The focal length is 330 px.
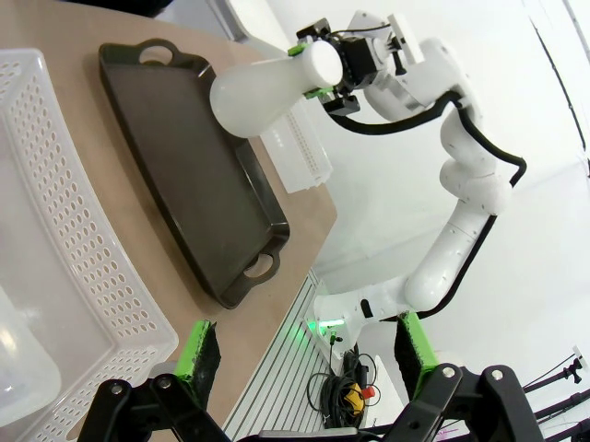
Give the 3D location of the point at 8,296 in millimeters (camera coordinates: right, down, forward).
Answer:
(-233, 58, 197)

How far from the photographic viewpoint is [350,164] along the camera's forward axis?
1626mm

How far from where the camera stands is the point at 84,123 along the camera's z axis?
318mm

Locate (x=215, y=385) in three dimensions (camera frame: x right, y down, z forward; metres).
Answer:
(-0.100, 0.203, 0.383)

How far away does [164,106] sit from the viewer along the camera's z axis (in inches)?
18.11

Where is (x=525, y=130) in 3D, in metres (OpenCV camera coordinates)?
(1.115, -0.461, 1.306)

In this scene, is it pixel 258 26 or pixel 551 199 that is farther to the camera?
pixel 551 199

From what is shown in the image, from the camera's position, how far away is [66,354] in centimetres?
23.1

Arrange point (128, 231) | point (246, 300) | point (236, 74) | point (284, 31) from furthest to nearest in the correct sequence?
point (284, 31) > point (246, 300) > point (236, 74) > point (128, 231)

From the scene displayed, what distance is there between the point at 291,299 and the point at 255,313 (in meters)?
0.133

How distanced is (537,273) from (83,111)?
1.974 metres

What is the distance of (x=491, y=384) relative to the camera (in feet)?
0.289

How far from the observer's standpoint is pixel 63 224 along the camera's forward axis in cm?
24.3

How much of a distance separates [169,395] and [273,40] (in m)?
1.334

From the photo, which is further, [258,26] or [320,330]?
[258,26]

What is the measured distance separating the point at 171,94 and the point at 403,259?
1.523m

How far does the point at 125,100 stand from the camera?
1.268 ft

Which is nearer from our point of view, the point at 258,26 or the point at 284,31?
the point at 258,26

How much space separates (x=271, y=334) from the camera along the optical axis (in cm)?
53.7

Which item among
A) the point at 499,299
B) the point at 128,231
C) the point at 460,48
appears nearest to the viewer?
the point at 128,231

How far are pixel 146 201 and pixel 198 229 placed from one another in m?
0.092

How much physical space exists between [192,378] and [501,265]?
1.805 m

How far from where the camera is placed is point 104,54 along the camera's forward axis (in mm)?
342
